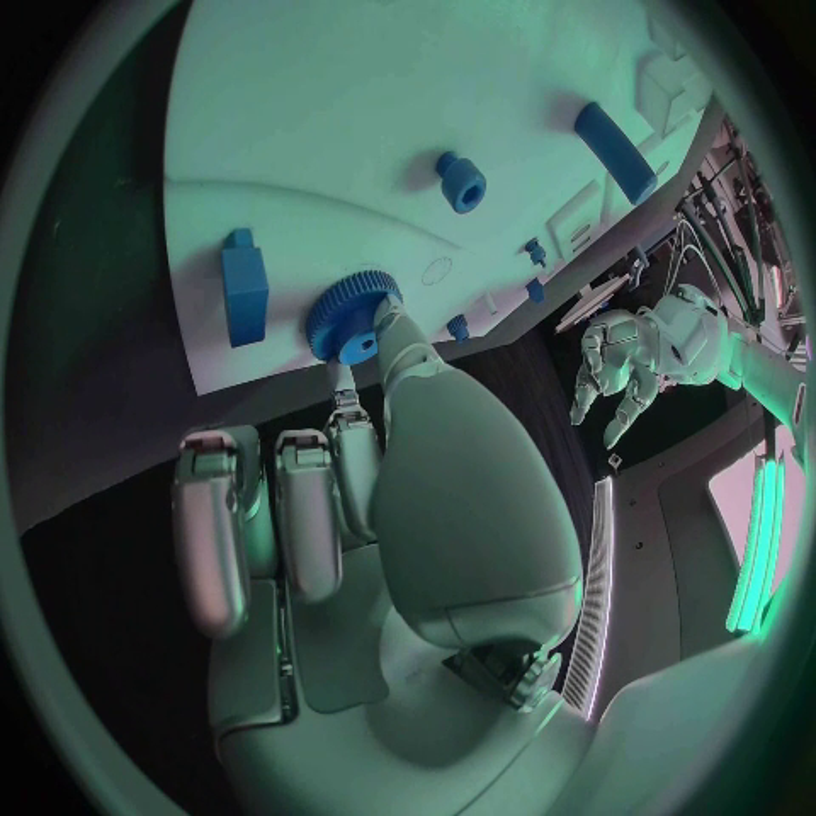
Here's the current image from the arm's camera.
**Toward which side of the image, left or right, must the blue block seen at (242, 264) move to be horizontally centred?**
right

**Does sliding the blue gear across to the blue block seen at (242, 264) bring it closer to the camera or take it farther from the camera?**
closer

